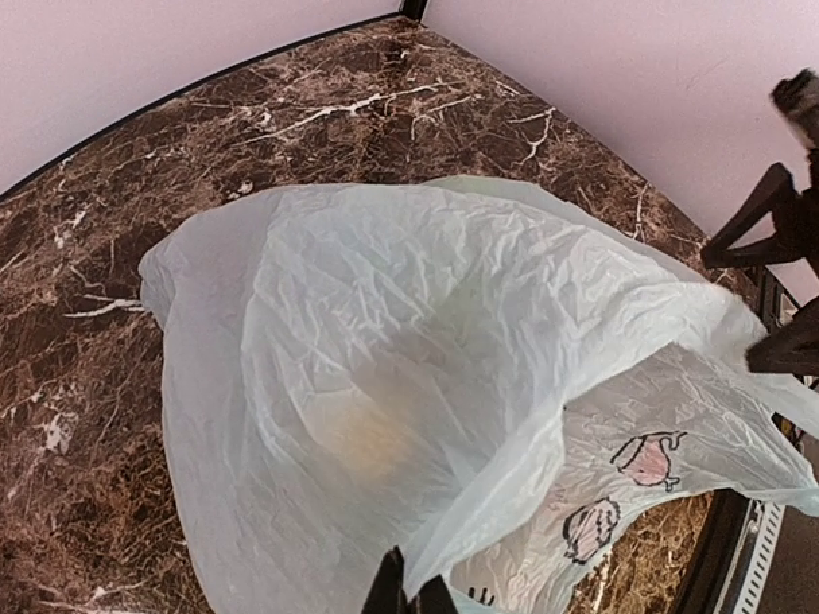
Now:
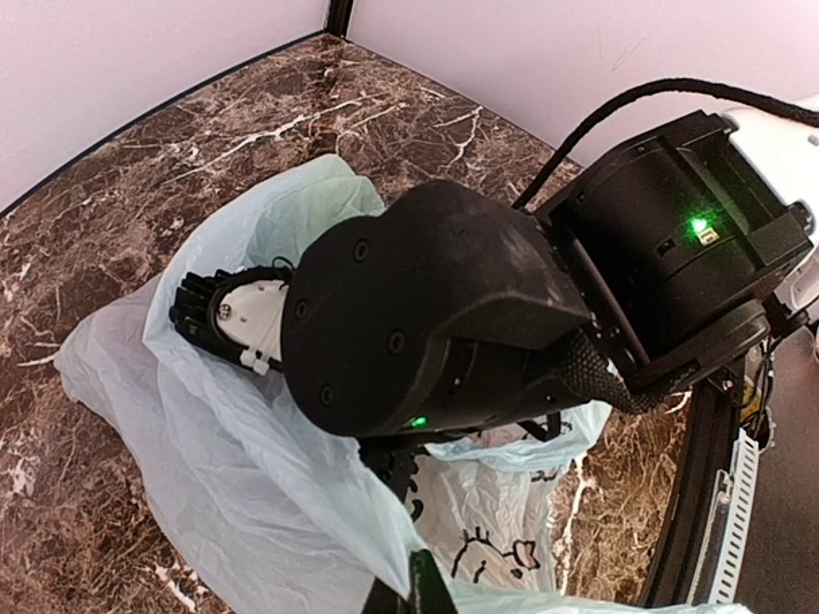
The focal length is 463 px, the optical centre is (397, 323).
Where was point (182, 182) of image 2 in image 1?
[252, 146]
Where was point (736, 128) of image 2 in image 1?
out of view
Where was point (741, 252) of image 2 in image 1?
moved
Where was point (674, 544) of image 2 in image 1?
[703, 567]
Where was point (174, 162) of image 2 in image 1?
[245, 125]
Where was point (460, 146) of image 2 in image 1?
[532, 144]
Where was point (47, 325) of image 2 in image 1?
[99, 277]
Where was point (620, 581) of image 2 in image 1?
[651, 597]
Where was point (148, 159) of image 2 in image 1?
[218, 119]
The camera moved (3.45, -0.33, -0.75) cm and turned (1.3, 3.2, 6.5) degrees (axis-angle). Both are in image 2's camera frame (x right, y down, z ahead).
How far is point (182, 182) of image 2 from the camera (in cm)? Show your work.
Same point in image 1: (252, 146)
Lens distortion: too large to triangulate
Estimated depth ≈ 42.1 cm
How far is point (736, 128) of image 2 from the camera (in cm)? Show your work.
Same point in image 1: out of view, so can't triangulate
Estimated depth ≈ 12.6 cm
